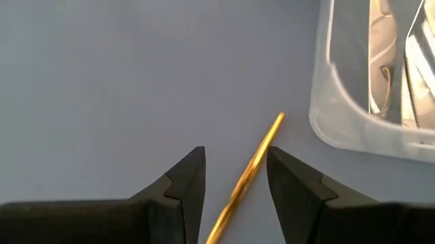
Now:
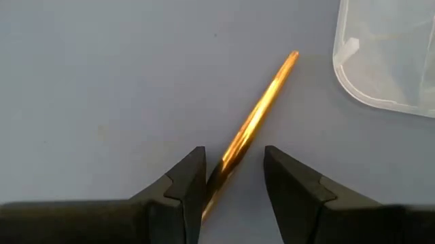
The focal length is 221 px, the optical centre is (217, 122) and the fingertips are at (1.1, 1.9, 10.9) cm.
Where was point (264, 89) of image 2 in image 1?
[262, 138]
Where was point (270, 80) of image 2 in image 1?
[267, 131]
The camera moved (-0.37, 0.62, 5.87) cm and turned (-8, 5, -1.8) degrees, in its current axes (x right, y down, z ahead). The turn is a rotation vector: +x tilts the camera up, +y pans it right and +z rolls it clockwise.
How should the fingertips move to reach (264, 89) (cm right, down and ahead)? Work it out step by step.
Same point in image 1: (262, 138)
Lens distortion: small
Corrected for the turn = (262, 138) rotated by (8, -5, 1.8) degrees = (242, 108)
Shift in x = 242 - 264 = -22 px
Pixels from centre = 242 - 217 = 25 px
Depth = (focal length × move right - pixels from centre × move ahead) / shift = (221 × (-0.37) - 25 × 5.87) / (-22) = (-81.77 - 146.75) / (-22) = -228.52 / (-22) = 10.4 cm
Right of the camera = (x - centre x) × depth / focal length = (264 - 217) × 10.4 / 221 = 2.2 cm
Down from the camera = (y - centre y) × depth / focal length = (89 - 122) × 10.4 / 221 = -1.6 cm
Offset = (right, down, depth) - fingertips = (2.2, -1.6, 10.4) - (1.1, 1.9, 10.9) = (1.1, -3.5, -0.5) cm
Between the fingers? no
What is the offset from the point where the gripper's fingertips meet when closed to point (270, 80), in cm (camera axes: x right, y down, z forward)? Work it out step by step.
Same point in image 1: (267, 131)
Lens distortion: small
Corrected for the turn = (267, 131) rotated by (8, -5, 1.8) degrees = (247, 101)
Shift in x = 247 - 270 = -23 px
Pixels from centre = 247 - 217 = 30 px
Depth = (focal length × move right - pixels from centre × move ahead) / shift = (221 × (-0.37) - 30 × 5.87) / (-23) = (-81.77 - 176.1) / (-23) = -257.87 / (-23) = 11.2 cm
Right of the camera = (x - centre x) × depth / focal length = (270 - 217) × 11.2 / 221 = 2.7 cm
Down from the camera = (y - centre y) × depth / focal length = (80 - 122) × 11.2 / 221 = -2.1 cm
Offset = (right, down, depth) - fingertips = (2.7, -2.1, 11.2) - (1.1, 1.9, 10.9) = (1.6, -4.0, 0.3) cm
Between the fingers? no
